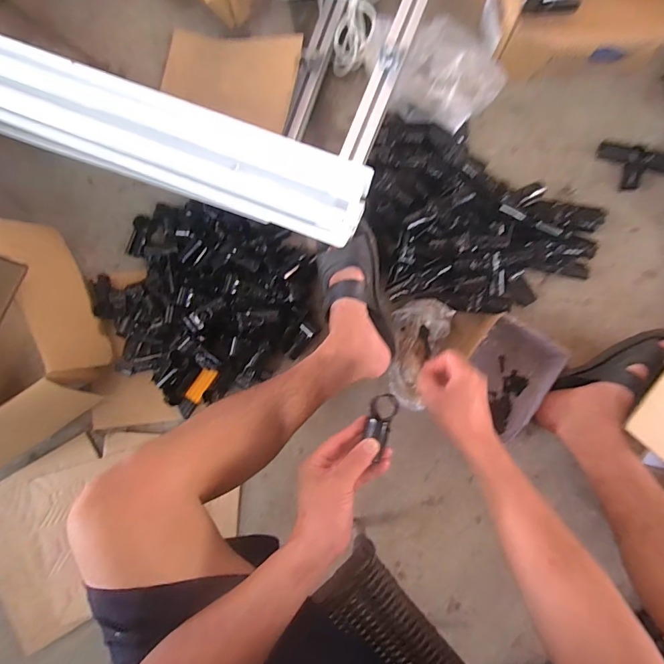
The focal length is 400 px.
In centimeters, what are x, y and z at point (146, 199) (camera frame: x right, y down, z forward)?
(-36.5, -26.1, 79.5)

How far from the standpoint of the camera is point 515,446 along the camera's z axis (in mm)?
751

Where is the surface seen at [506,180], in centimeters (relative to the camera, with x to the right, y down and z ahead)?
(33.6, -29.3, 77.8)

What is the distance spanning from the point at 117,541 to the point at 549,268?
77.3cm

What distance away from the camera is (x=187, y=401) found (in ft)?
2.580

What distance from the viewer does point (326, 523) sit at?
43.4cm

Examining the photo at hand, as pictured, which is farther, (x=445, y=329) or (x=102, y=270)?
(x=102, y=270)

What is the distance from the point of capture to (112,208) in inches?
32.05

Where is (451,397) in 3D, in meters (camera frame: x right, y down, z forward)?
(0.153, 0.084, 0.516)

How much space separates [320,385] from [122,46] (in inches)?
35.48

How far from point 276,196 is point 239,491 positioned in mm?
540

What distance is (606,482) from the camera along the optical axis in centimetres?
57.8

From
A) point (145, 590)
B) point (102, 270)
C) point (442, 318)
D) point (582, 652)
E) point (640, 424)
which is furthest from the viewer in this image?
point (102, 270)

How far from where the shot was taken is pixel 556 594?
39.6cm

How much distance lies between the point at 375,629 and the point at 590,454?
40.3cm

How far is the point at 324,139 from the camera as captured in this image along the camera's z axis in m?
0.812

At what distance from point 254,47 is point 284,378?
2.120 ft

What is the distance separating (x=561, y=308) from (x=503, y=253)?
171 mm

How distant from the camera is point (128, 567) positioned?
0.426 m

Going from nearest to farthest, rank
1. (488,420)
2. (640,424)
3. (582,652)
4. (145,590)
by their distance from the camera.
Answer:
1. (582,652)
2. (145,590)
3. (488,420)
4. (640,424)

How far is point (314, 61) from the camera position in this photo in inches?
31.14

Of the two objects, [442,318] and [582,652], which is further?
[442,318]

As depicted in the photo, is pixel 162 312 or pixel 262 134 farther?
pixel 162 312
